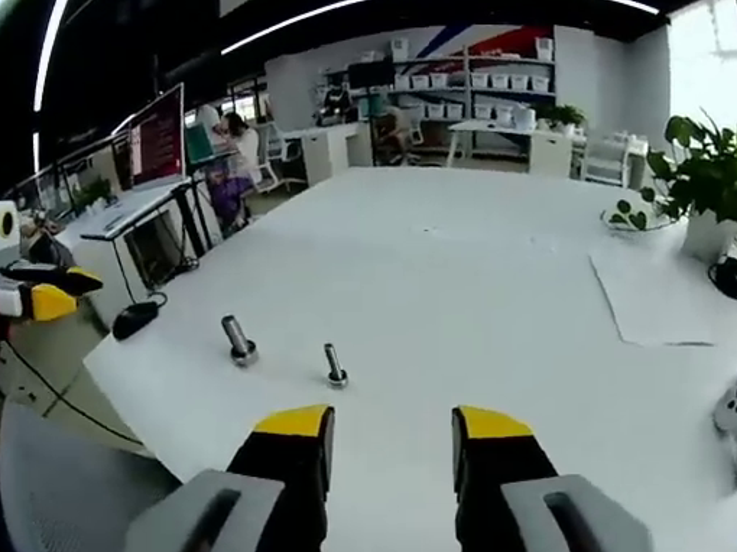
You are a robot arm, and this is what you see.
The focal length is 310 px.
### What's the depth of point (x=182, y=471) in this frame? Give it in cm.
22 cm

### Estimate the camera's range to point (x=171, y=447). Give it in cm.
25 cm

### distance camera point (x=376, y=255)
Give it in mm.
558 mm

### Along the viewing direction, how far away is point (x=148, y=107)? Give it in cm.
60 cm

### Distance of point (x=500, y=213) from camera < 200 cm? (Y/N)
Y

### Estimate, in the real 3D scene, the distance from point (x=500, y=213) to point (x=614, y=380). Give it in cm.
50 cm

